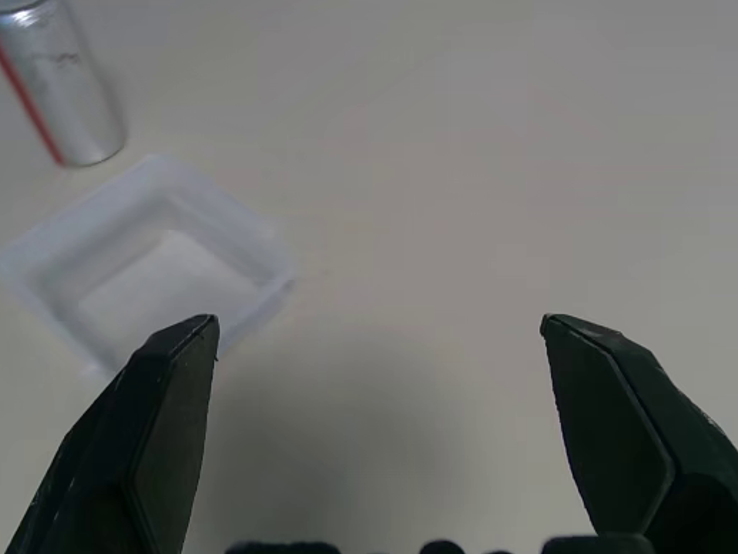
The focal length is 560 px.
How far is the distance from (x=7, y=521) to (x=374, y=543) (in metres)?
0.14

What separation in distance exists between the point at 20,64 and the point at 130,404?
0.953 feet

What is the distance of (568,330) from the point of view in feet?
0.37

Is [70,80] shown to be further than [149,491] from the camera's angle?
Yes

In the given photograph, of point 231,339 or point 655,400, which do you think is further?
point 231,339

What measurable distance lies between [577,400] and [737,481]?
3.4 cm

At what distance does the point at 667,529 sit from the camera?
0.08m

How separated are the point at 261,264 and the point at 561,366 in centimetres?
18.9

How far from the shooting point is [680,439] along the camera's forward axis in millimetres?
81

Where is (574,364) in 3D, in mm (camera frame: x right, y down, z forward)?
(40, 17, 110)

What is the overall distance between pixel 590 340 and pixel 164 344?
79 mm

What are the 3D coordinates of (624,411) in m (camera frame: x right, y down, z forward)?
(0.041, 0.022, 0.091)

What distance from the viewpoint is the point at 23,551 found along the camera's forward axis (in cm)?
6.2

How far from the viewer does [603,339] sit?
10.5 cm

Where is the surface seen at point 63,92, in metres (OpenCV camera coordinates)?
(-0.174, -0.105, 0.312)

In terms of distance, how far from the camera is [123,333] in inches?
9.92

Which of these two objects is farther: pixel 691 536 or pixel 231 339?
pixel 231 339

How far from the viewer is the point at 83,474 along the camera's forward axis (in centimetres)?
7.1

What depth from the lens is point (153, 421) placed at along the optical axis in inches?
3.21

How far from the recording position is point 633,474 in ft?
0.28
